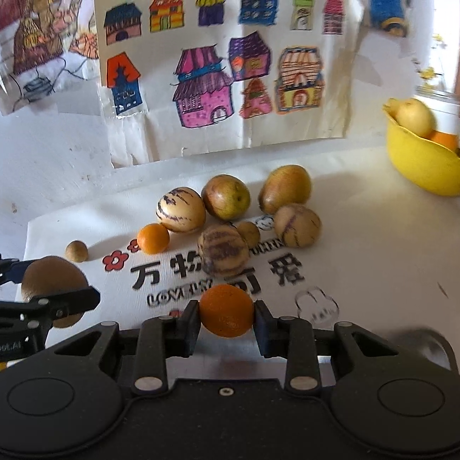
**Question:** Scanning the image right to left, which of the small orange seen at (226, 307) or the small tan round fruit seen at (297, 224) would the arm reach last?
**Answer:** the small orange

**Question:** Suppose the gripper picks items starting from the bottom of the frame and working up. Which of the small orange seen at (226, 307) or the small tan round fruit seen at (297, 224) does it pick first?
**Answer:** the small orange

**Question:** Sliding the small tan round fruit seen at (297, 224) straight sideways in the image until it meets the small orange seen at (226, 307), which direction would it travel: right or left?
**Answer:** left

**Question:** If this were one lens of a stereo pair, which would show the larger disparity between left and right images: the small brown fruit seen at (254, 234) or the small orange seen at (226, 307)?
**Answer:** the small orange

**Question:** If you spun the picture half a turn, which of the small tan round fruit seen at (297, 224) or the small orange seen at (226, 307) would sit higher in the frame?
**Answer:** the small orange

